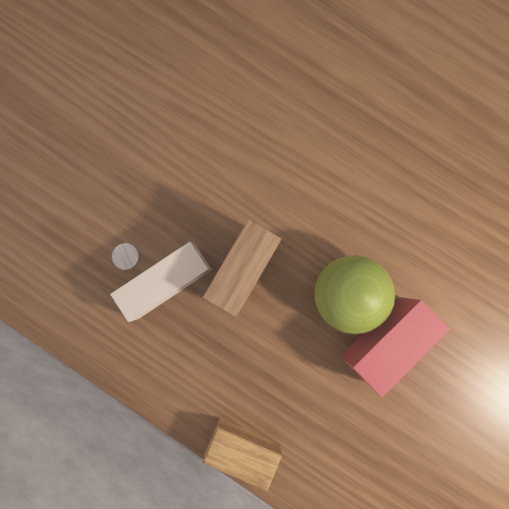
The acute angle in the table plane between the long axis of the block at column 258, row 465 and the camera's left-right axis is 23°.
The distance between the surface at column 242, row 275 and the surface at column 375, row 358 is 12.6 centimeters.
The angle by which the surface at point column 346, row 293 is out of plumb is 67°.
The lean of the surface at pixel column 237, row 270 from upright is 90°.
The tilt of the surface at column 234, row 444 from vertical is 90°.
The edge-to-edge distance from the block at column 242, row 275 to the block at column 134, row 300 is 1.0 centimeters.
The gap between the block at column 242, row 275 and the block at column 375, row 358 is 10.1 centimeters.
